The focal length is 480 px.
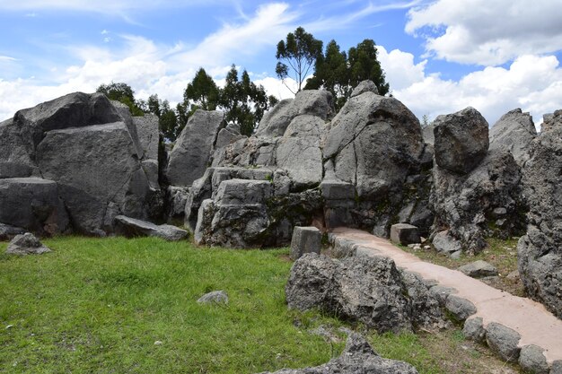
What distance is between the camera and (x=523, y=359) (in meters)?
5.61

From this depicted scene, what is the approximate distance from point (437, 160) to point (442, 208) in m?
1.19

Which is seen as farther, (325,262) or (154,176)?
(154,176)

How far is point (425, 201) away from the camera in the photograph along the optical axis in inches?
503

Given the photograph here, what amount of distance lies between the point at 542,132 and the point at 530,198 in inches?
41.9

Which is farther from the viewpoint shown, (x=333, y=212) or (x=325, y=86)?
(x=325, y=86)

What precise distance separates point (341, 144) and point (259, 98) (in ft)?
95.5

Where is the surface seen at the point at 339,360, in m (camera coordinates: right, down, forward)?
(0.44, 1.29, 3.52)

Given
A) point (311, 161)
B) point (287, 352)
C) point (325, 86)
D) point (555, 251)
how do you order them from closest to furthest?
point (287, 352), point (555, 251), point (311, 161), point (325, 86)

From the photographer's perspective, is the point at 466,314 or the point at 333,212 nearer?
the point at 466,314

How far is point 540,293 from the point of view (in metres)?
6.85

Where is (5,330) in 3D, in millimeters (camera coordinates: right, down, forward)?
(-3511, 1833, 6062)

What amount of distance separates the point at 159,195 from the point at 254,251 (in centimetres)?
523

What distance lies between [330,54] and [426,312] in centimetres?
3697

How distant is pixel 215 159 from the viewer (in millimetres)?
18531

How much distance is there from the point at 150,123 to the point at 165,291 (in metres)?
12.5

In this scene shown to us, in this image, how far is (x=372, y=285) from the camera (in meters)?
6.93

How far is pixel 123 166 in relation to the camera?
1402 cm

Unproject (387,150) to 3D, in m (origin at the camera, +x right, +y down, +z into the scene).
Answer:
(3.00, -1.04, 13.39)

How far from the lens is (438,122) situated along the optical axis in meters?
11.9

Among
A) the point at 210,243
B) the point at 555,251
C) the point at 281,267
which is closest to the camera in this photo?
the point at 555,251

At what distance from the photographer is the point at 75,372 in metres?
5.05

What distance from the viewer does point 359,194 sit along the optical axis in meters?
13.2
